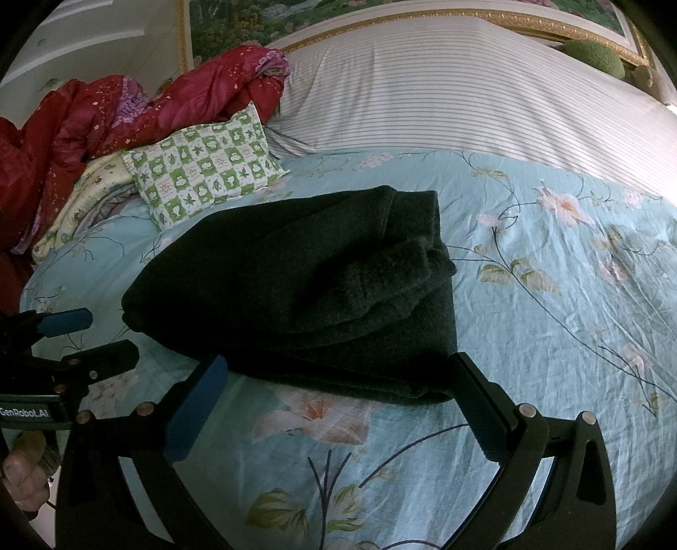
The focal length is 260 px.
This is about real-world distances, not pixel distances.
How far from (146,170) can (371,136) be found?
506mm

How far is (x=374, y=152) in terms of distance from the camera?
0.530 metres

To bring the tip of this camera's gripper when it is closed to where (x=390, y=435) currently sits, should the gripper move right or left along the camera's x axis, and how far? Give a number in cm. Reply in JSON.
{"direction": "right", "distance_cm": 2.7}

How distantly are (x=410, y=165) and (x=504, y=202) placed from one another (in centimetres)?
21.0

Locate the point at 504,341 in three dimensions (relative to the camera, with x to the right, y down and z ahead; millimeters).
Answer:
(116, 42, 150)

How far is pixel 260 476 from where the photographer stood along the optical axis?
10.2 centimetres

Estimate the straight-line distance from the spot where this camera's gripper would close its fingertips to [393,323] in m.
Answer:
0.032

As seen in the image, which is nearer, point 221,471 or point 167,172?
point 221,471

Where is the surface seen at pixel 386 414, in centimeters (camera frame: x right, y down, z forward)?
(2.8, 7.3, 12.8)

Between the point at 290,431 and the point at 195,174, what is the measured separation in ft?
1.756

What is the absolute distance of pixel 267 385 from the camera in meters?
0.151

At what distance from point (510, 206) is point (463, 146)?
23.4cm

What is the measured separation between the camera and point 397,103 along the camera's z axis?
0.464 m

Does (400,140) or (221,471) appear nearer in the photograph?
(221,471)

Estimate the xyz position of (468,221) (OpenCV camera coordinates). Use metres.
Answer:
(0.162, -0.071, 0.286)

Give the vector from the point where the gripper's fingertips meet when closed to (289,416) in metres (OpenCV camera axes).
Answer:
(-0.028, 0.041, 0.004)

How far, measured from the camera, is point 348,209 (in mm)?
168

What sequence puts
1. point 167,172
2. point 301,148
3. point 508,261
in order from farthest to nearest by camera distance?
point 301,148, point 167,172, point 508,261

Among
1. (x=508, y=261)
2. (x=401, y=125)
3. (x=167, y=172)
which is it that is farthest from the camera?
(x=401, y=125)

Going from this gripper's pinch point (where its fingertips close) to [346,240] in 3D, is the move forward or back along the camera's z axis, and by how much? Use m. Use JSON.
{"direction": "forward", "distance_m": 0.023}

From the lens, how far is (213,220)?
21.5 centimetres

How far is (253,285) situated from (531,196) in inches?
15.95

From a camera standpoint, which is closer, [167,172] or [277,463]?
[277,463]

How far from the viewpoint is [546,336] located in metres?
0.140

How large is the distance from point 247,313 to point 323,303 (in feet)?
0.142

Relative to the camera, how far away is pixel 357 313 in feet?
0.397

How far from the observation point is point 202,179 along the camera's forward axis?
1.564ft
